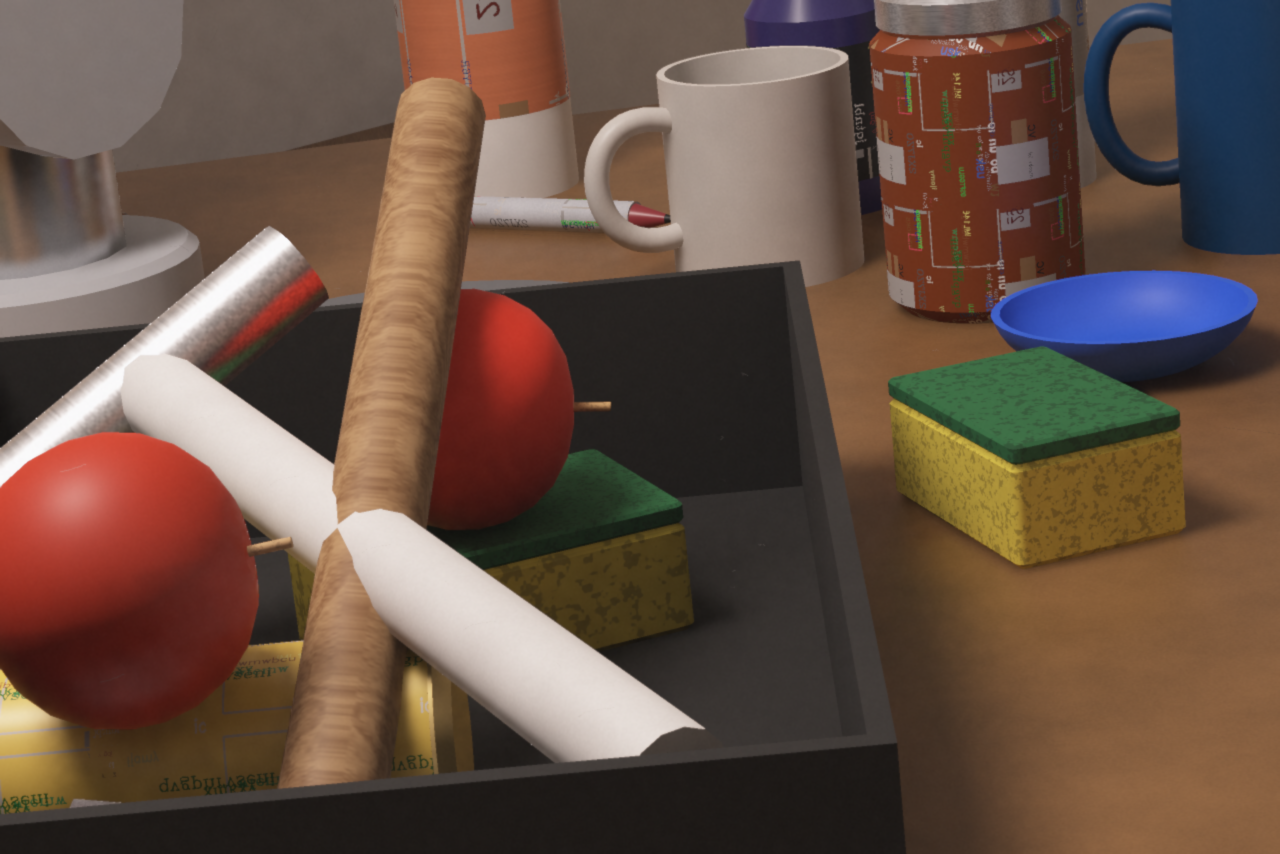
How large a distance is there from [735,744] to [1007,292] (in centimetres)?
38.9

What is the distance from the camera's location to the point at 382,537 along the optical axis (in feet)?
2.381

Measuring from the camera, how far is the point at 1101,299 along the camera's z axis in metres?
1.107

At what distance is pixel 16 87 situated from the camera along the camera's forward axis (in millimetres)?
1168

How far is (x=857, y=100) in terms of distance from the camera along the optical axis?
1.308 m

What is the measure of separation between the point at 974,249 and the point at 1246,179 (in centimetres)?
13.0

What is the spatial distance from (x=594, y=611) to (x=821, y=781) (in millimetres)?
256

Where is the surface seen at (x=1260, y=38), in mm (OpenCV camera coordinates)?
(236, -148, 1169)

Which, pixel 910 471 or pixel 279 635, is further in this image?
pixel 910 471

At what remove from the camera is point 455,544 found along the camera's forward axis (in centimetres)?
83.7

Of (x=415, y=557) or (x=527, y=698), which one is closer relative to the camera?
(x=527, y=698)

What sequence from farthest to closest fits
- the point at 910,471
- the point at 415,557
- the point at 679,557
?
the point at 910,471 > the point at 679,557 > the point at 415,557

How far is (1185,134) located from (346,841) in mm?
690

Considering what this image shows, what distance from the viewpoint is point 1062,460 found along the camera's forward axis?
0.886 metres

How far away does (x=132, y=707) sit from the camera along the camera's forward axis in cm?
68.2

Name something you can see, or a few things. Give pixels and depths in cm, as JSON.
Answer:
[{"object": "hammer", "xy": [381, 543], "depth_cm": 72.4}, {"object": "jar", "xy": [975, 152], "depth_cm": 111.7}]

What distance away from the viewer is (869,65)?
51.50 inches

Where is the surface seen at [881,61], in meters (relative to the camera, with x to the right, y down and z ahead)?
(0.089, -0.134, 1.130)
